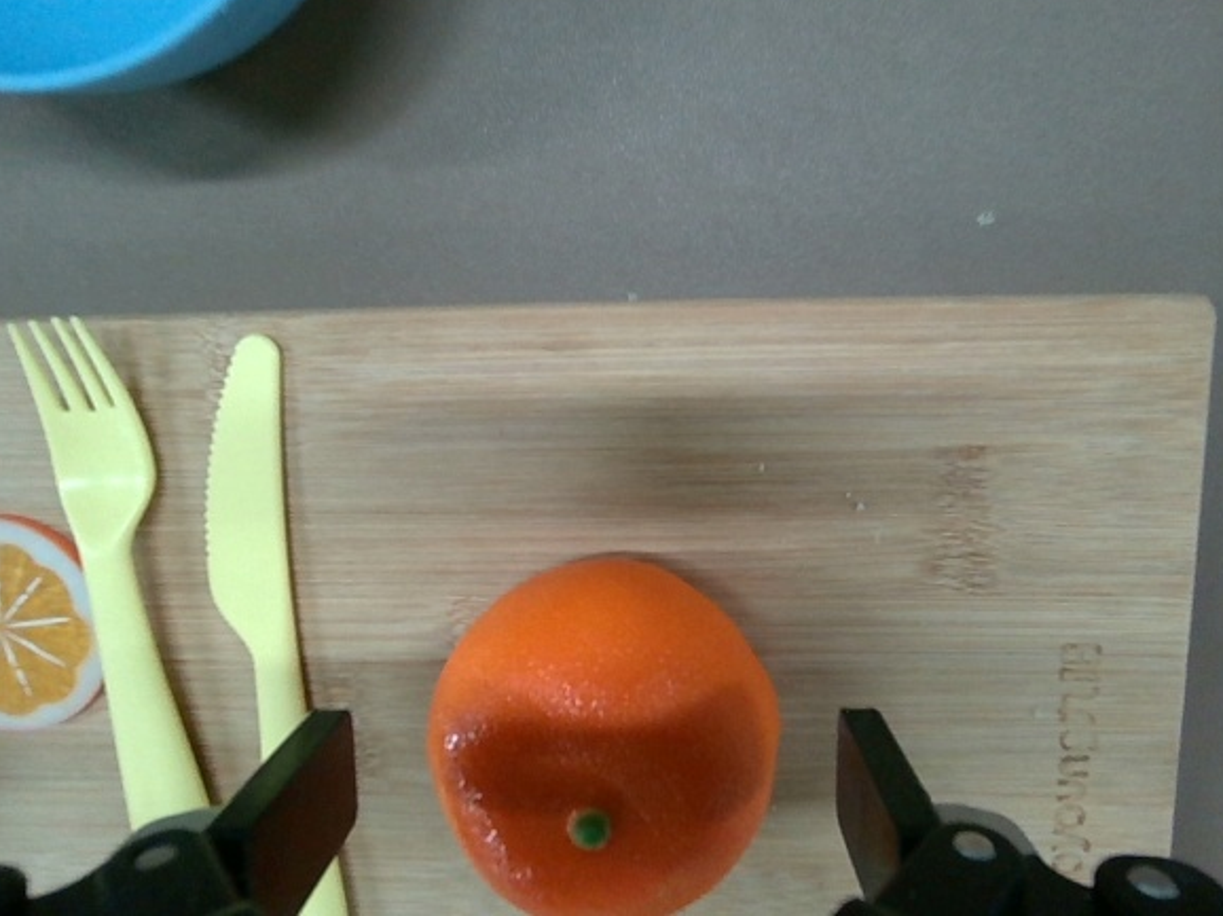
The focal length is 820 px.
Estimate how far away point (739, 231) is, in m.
0.201
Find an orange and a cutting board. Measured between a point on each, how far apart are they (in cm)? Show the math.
Orange: at (604, 735), depth ~ 15.7 cm
Cutting board: at (932, 498), depth ~ 19.7 cm
Offset in the image plane ~ 8.7 cm
Depth offset = 19.7 - 15.7 = 4.0 cm
Distance = sqrt(offset in the image plane**2 + depth offset**2) = sqrt(8.7**2 + 4.0**2) = 9.6 cm
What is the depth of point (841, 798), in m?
0.148
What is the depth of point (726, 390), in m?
0.197
